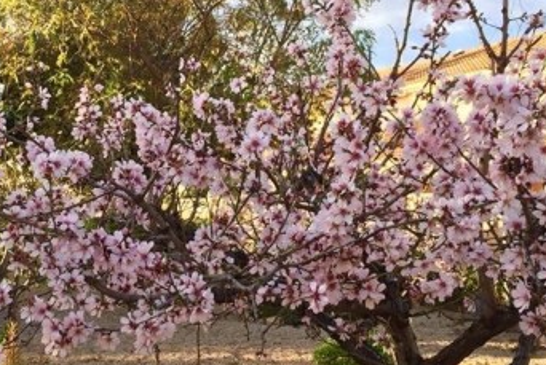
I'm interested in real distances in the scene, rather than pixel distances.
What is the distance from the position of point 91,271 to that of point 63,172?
1.11 feet

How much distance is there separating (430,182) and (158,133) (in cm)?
104

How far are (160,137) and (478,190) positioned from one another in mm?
1249

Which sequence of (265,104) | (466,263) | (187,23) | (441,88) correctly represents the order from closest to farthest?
(466,263)
(441,88)
(265,104)
(187,23)

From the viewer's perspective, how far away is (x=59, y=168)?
2765mm

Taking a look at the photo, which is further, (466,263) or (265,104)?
(265,104)

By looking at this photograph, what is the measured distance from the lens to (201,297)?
259 centimetres

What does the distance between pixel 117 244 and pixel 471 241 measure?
1.08 meters

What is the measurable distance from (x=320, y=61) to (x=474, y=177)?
232 inches

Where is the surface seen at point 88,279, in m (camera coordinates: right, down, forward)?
(-0.60, 0.32, 2.80)

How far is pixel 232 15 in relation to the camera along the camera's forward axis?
36.2 feet

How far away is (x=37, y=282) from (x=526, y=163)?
71.1 inches

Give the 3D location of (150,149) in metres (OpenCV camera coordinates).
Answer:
(-0.46, -0.13, 3.23)

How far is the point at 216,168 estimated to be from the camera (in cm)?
315

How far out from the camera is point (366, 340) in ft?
13.4

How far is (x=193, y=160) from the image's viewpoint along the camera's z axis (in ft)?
10.3

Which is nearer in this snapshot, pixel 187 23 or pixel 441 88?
pixel 441 88

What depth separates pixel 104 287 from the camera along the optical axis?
2.78 meters

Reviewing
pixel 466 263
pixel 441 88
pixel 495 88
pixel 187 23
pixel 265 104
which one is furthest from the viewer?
pixel 187 23

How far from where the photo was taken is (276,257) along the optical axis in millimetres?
2595

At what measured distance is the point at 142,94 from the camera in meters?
10.4

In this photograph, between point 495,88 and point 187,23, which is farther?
point 187,23

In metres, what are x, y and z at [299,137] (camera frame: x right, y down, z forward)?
(0.12, -0.20, 3.92)
